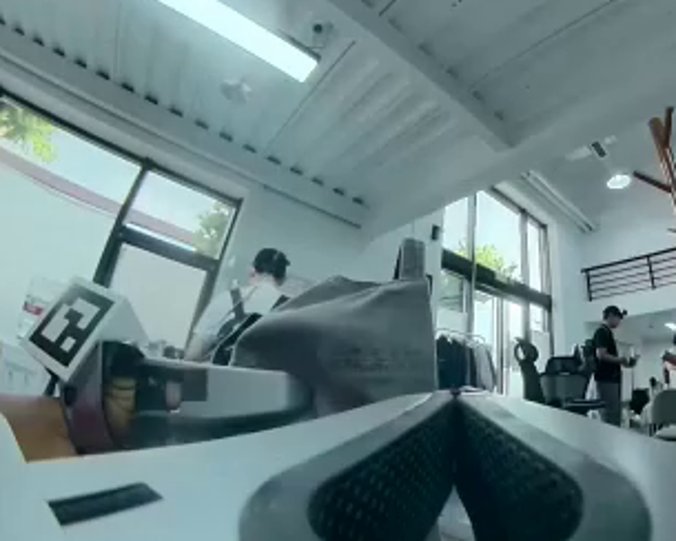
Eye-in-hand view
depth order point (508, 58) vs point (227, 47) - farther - Point (227, 47).
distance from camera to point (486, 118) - 1.9 m.
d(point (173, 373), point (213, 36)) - 2.5 m.
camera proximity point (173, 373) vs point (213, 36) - Point (173, 373).
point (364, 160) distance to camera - 3.0 m.
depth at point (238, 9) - 1.4 m.
